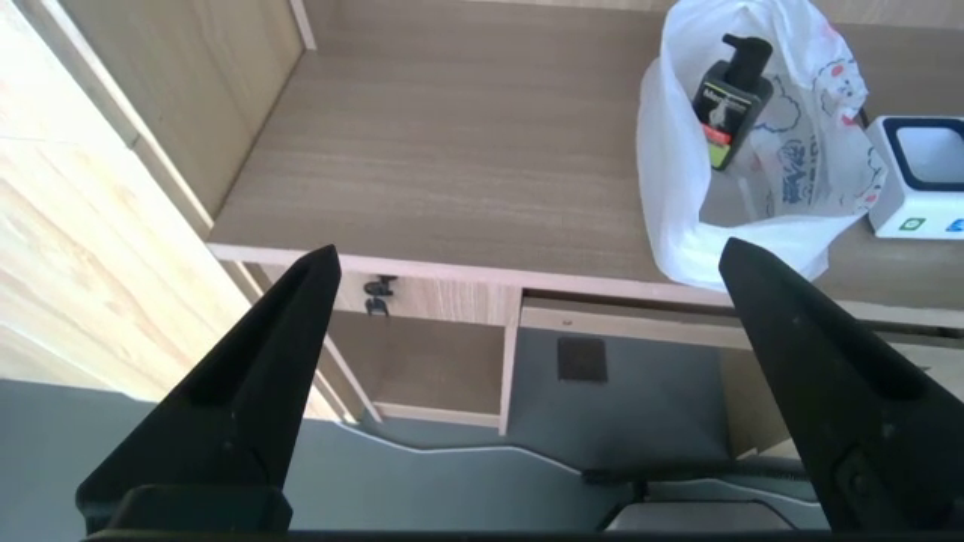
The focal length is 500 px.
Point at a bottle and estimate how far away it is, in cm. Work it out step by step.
Location: (734, 92)
Edges: (701, 85), (758, 113)
Apparent span = √((758 - 701)² + (113 - 85)²) = 64 px
Real span ≈ 5.8 cm
Distance from the camera = focal length × real span / apparent span = 500 × 5.8 / 64 = 45.3 cm
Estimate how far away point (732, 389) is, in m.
1.072
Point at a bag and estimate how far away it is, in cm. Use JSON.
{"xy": [794, 190], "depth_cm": 49.9}
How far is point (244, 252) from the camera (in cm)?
48.1
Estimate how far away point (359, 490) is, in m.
1.029
